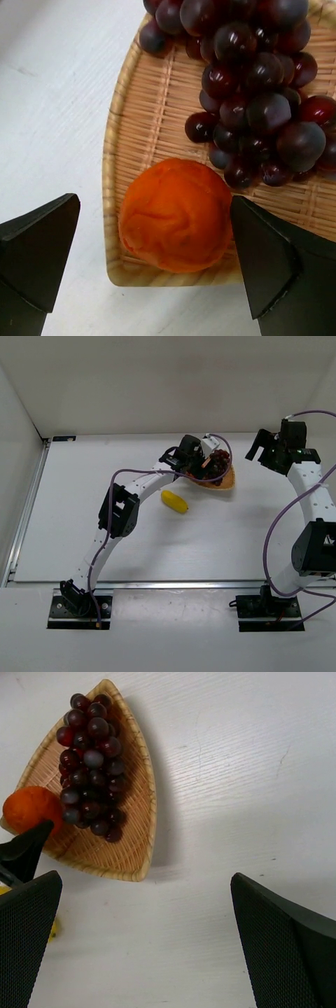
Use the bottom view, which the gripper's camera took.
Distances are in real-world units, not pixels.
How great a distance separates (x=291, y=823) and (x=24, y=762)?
359mm

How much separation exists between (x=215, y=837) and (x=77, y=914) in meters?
0.221

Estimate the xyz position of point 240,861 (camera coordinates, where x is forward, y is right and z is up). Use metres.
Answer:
(0.328, 0.082, -0.024)

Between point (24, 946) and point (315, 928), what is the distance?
10.1 cm

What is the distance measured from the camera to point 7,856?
0.243m

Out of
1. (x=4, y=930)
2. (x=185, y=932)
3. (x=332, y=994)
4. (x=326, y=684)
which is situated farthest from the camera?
(x=185, y=932)

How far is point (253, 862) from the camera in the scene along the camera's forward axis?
32.4cm

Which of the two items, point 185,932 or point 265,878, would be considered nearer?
point 265,878

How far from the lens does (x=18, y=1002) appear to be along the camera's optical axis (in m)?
0.102

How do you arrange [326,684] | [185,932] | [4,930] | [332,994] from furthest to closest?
[185,932] > [326,684] > [4,930] > [332,994]

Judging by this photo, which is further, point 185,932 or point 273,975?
point 185,932

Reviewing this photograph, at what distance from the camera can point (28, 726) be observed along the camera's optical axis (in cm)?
39.4

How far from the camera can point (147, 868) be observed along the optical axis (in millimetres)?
292

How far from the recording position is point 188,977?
1.176 feet

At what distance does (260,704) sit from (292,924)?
0.939 ft

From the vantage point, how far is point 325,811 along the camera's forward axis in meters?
0.300

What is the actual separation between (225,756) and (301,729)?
0.080m

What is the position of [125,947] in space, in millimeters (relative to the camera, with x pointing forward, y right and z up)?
(381, -57, -144)

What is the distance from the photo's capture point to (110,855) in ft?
1.123

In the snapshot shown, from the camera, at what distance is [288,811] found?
1.016 feet

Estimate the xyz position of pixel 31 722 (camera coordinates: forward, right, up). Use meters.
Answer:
(0.392, -0.189, 0.163)

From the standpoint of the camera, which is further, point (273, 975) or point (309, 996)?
point (273, 975)

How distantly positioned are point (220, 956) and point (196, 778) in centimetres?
21.2
